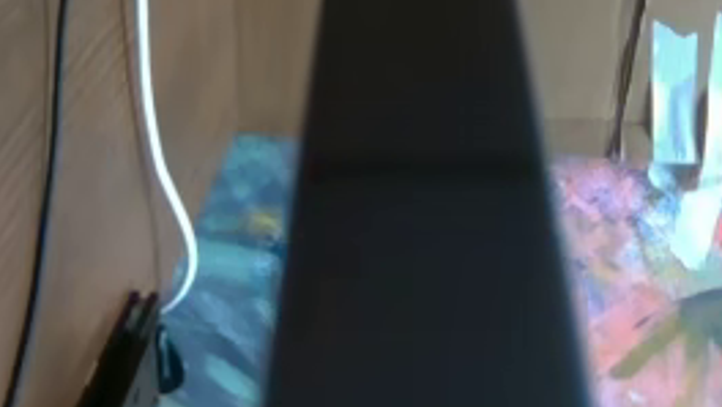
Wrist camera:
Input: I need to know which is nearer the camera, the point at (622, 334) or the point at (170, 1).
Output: point at (170, 1)
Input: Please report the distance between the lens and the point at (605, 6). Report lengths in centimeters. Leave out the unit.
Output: 94.4
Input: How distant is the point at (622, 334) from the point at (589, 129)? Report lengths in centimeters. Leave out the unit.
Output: 32.0
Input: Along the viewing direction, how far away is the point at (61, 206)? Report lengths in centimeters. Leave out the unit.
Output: 50.4
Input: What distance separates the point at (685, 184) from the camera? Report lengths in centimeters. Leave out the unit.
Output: 105.7
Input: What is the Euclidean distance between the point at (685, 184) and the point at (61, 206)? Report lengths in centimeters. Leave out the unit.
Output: 78.7
